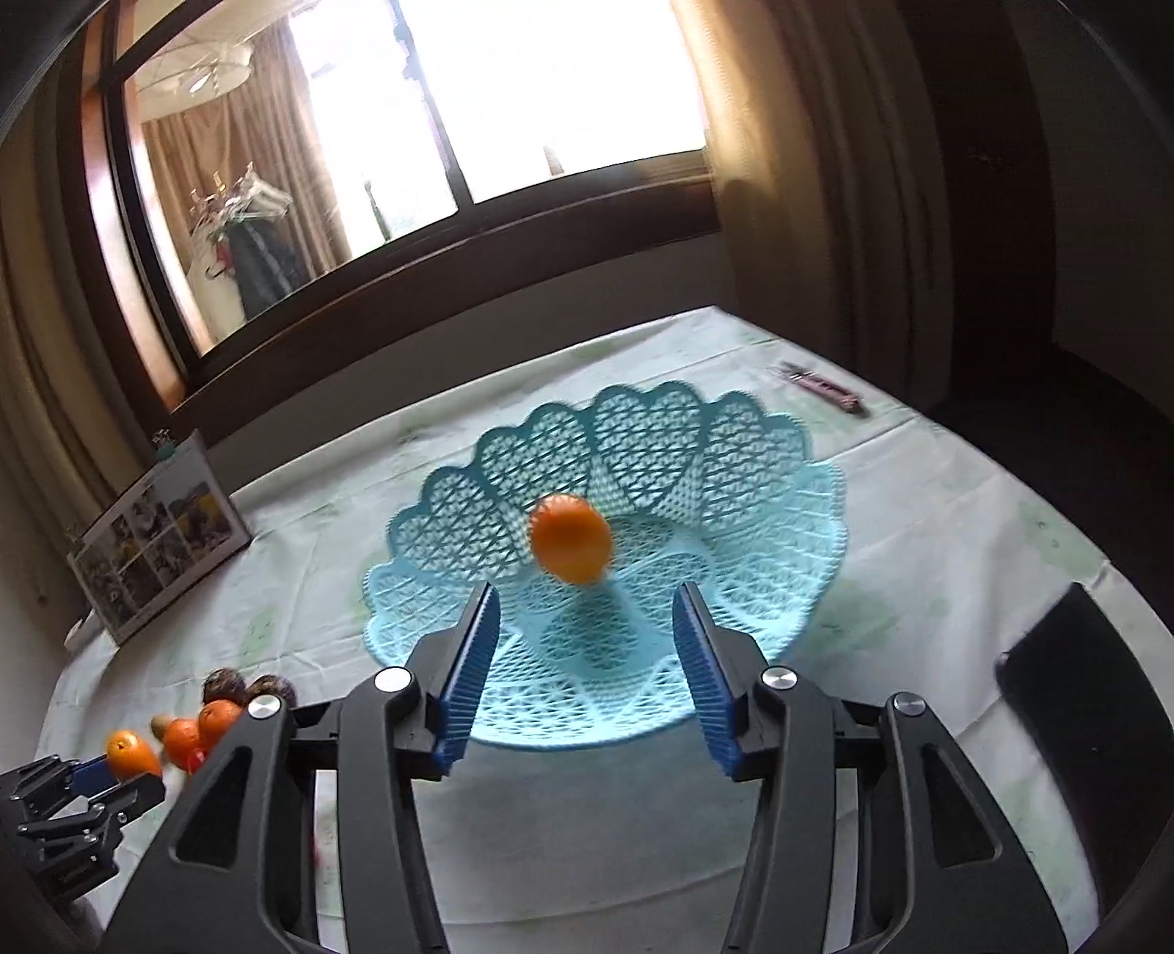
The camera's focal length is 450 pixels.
From the image, the width of the blurred orange fruit located at (571, 536) is estimated at 41 millimeters.
The blurred orange fruit located at (571, 536) appears at a camera distance of 212 millimeters.
The real-world distance between the blurred orange fruit located at (571, 536) and the blue lattice basket located at (771, 529) is approximately 94 millimeters.
